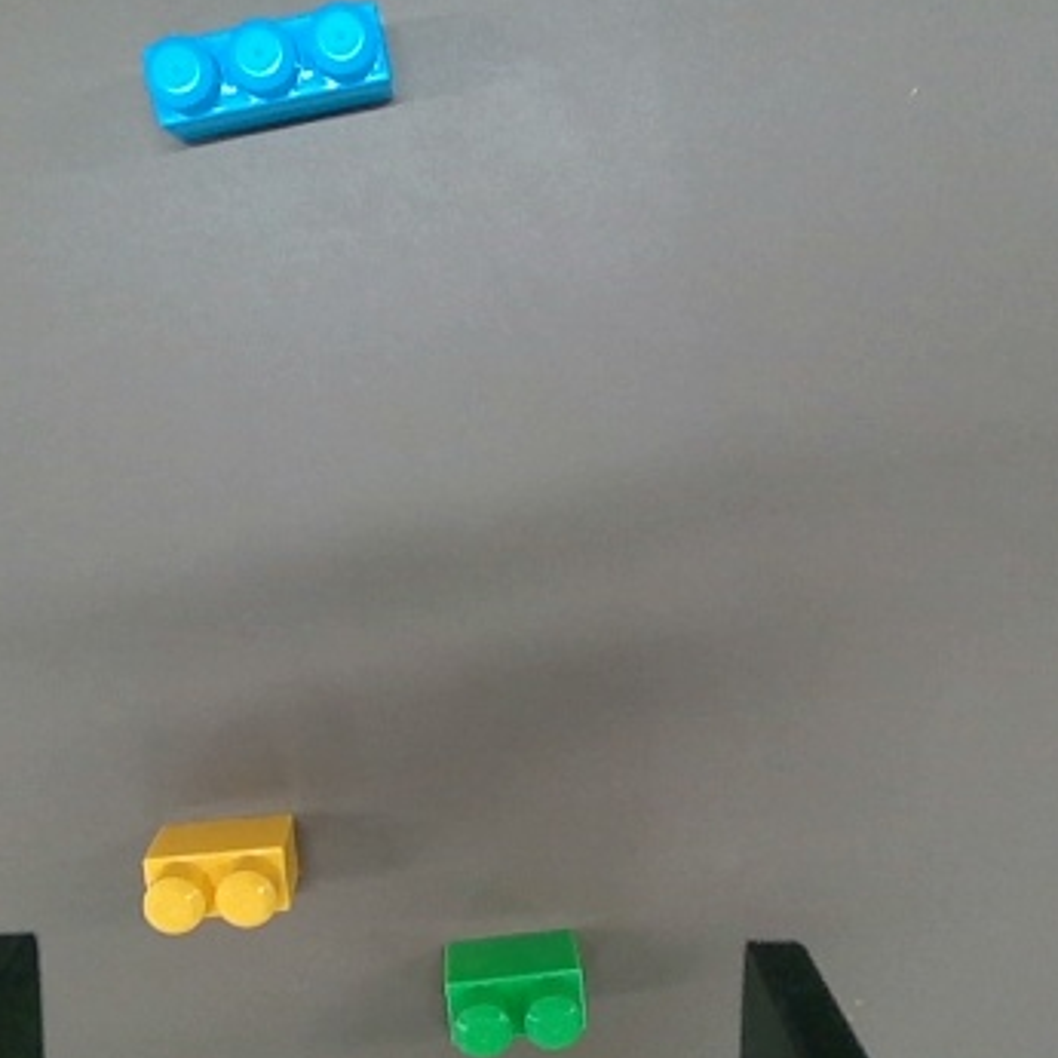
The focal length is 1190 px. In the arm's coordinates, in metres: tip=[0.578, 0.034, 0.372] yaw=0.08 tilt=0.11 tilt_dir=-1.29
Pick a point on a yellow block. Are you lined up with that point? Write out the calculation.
Yellow block: pixel (207, 869)
Where the gripper would land: (431, 493)
Error right in the image ≈ -0.102 m
Error up in the image ≈ -0.156 m
Image right, in the arm's axes = (cos(yaw), sin(yaw)) = (cos(0.08), sin(0.08)) = (0.997, 0.080)
Image up, in the arm's axes = (-sin(yaw), cos(yaw)) = (-0.080, 0.997)
Move = error right × image right + error up × image up = -0.102 × (0.997, 0.080) + (-0.156) × (-0.080, 0.997) = (-0.089, -0.164) m
Goal = tip + move = (0.578, 0.034) + (-0.089, -0.164) = (0.489, -0.130) m
Distance to move = √((-0.089)² + (-0.164)²) = 0.187 m
Lined up (within 0.02 m)? 0.187 ≥ 0.02, so no
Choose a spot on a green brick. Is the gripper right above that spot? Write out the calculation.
Green brick: pixel (507, 985)
Where the gripper would land: (431, 493)
Error right in the image ≈ 0.029 m
Error up in the image ≈ -0.222 m
Image right, in the arm's axes = (cos(yaw), sin(yaw)) = (cos(0.08), sin(0.08)) = (0.997, 0.080)
Image up, in the arm's axes = (-sin(yaw), cos(yaw)) = (-0.080, 0.997)
Move = error right × image right + error up × image up = 0.029 × (0.997, 0.080) + (-0.222) × (-0.080, 0.997) = (0.047, -0.219) m
Goal = tip + move = (0.578, 0.034) + (0.047, -0.219) = (0.625, -0.185) m
Distance to move = √(0.047² + (-0.219)²) = 0.224 m
Lined up (within 0.02 m)? 0.224 ≥ 0.02, so no
